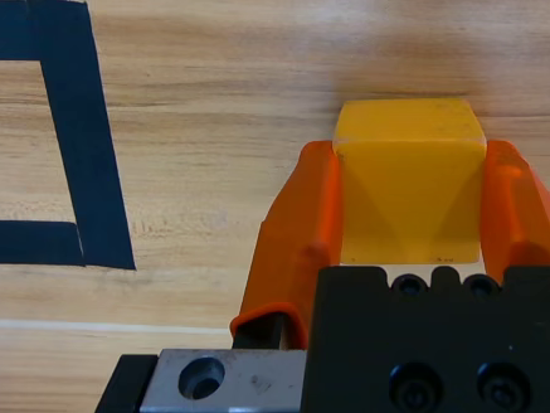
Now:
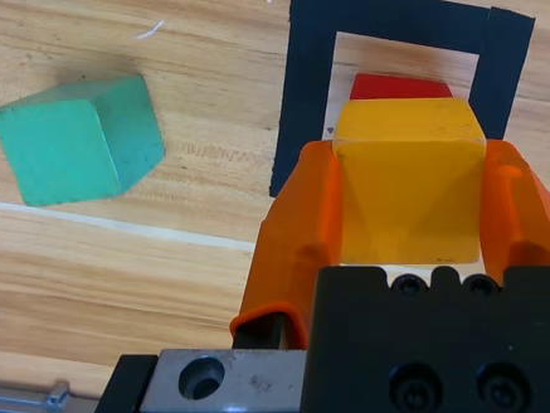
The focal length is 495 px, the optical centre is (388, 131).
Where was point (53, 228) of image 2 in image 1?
out of view
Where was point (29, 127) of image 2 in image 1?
out of view
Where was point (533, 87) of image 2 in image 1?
[123, 91]
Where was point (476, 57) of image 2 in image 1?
[38, 64]
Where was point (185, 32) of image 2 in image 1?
out of view
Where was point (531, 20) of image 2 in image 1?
[83, 6]
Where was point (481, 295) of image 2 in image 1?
on the gripper
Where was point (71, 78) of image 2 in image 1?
out of view
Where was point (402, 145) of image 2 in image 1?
moved
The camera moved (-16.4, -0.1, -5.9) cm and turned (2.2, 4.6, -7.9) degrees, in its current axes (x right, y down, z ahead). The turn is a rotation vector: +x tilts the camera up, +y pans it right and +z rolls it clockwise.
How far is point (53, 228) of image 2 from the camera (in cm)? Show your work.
Same point in image 1: out of view, so can't triangulate
Estimated depth ≈ 24.1 cm
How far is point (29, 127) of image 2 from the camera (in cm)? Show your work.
Same point in image 1: out of view, so can't triangulate
Estimated depth ≈ 18.1 cm
